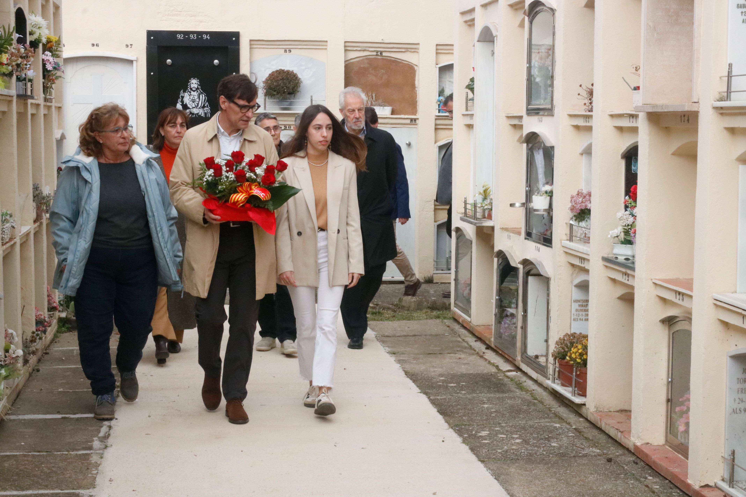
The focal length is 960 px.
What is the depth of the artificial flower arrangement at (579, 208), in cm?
655.1
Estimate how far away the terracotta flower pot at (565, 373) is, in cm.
662.5
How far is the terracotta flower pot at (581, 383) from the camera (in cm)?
644.5
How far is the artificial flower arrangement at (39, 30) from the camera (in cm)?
758.6
